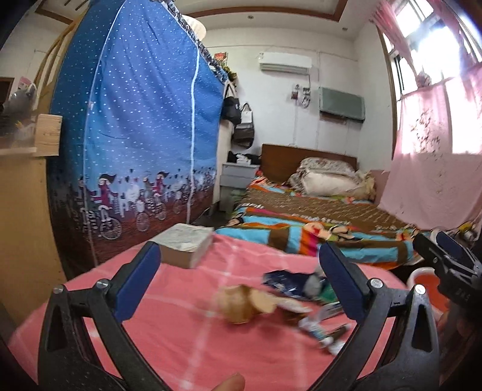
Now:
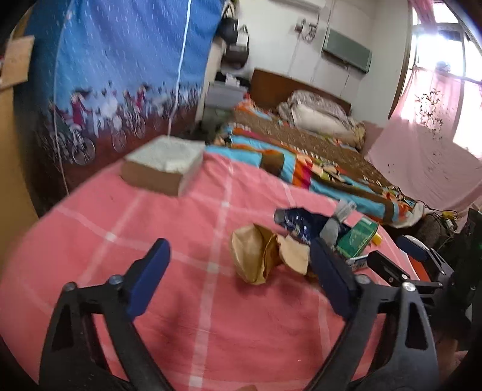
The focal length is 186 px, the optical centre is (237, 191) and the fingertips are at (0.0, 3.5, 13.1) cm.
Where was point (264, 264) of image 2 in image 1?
[246, 310]
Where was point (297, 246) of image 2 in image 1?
[268, 296]
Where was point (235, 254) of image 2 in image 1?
[223, 303]
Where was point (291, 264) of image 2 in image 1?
[260, 307]
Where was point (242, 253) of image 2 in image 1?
[229, 303]
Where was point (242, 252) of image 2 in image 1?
[228, 302]
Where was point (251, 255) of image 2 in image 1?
[237, 305]
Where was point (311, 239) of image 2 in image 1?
[295, 294]
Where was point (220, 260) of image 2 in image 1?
[216, 309]
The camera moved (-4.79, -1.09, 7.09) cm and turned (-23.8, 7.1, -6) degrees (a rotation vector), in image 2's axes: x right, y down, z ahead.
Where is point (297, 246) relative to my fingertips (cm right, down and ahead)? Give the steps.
In image 1: (268, 296)
Lens distortion: noticeable, but triangulation still works here
Corrected for the turn = (268, 296) rotated by (23.8, -7.1, 6) degrees = (236, 210)
Parallax in x = 236 - 297 = -61 px
Pixels from centre = 236 - 237 = -1 px
Depth = (focal length * move right - pixels from centre * move ahead) / parallax = (186 * (-4.79) - (-1) * 7.09) / (-61) = (-890.94 - (-7.09)) / (-61) = -883.85 / (-61) = 14.5 cm
Right of the camera ≈ 5.0 cm
Down from the camera ≈ 4.6 cm
From the fingertips = (right, down, depth) - fingertips = (5.0, 4.6, 14.5) - (0.0, 3.5, 13.1) = (5.0, 1.1, 1.4) cm
Between the fingers? no
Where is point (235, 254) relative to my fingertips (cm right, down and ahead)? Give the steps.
In image 1: (223, 303)
Lens distortion: too large to triangulate
Depth by eye ≈ 13.4 cm
Right of the camera ≈ -0.2 cm
Down from the camera ≈ 4.7 cm
From the fingertips = (right, down, depth) - fingertips = (-0.2, 4.7, 13.4) - (0.0, 3.5, 13.1) = (-0.2, 1.2, 0.3) cm
Between the fingers? maybe
